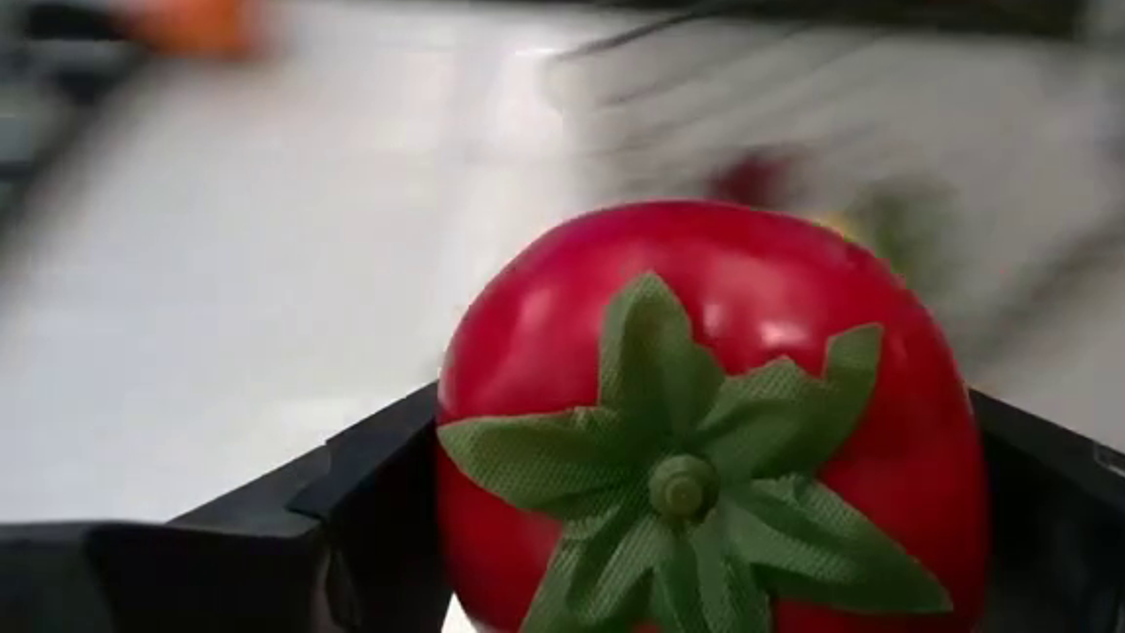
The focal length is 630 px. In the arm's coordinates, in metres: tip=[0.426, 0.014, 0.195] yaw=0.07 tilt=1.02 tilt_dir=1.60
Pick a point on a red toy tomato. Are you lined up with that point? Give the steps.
Red toy tomato: pixel (706, 399)
Going straight down, the gripper lands at: (689, 397)
Offset right in the picture ≈ -0.005 m (as if seen from straight overhead; perspective puts the point's pixel right of the landing spot)
Offset up in the picture ≈ -0.022 m
Picture right, in the arm's axes = (cos(yaw), sin(yaw)) = (cos(0.07), sin(0.07)) = (0.998, 0.070)
Picture up, in the arm's axes = (-sin(yaw), cos(yaw)) = (-0.070, 0.998)
Move = offset right × picture right + offset up × picture up = -0.005 × (0.998, 0.070) + (-0.022) × (-0.070, 0.998) = (-0.003, -0.022) m
Goal = tip + move = (0.426, 0.014) + (-0.003, -0.022) = (0.423, -0.008) m
Length of the move = √((-0.003)² + (-0.022)²) = 0.022 m
Lined up (within 0.02 m)? 0.022 ≥ 0.02, so no
